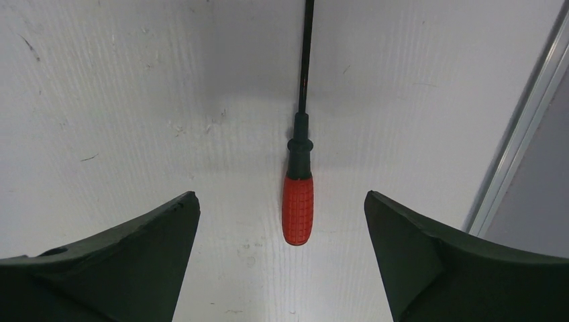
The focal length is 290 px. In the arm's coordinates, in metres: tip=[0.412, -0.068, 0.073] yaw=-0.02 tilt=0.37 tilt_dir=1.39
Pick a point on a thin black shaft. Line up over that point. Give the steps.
Thin black shaft: pixel (304, 84)
Where the gripper would land: (278, 149)
Offset right in the image ≈ 0.016 m
Offset up in the image ≈ 0.044 m
Image right, in the arm's axes = (cos(yaw), sin(yaw)) = (cos(-0.02), sin(-0.02)) = (1.000, -0.020)
Image up, in the arm's axes = (-sin(yaw), cos(yaw)) = (0.020, 1.000)
Move = offset right * image right + offset up * image up = 0.016 * (1.000, -0.020) + 0.044 * (0.020, 1.000) = (0.017, 0.044) m
New position = tip + move = (0.412, -0.068) + (0.017, 0.044) = (0.429, -0.024) m
Distance to move = sqrt(0.017^2 + 0.044^2) = 0.047 m
Lined up before the move (within 0.02 m)? 0.047 >= 0.02, so no
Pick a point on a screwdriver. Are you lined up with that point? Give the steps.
Screwdriver: pixel (299, 184)
Where the gripper would land: (278, 149)
Offset right in the image ≈ 0.013 m
Offset up in the image ≈ -0.018 m
Image right, in the arm's axes = (cos(yaw), sin(yaw)) = (cos(-0.02), sin(-0.02)) = (1.000, -0.020)
Image up, in the arm's axes = (-sin(yaw), cos(yaw)) = (0.020, 1.000)
Move = offset right * image right + offset up * image up = 0.013 * (1.000, -0.020) + (-0.018) * (0.020, 1.000) = (0.013, -0.018) m
New position = tip + move = (0.412, -0.068) + (0.013, -0.018) = (0.425, -0.086) m
Distance to move = sqrt(0.013^2 + (-0.018)^2) = 0.022 m
Lined up (within 0.02 m)? 0.022 >= 0.02, so no
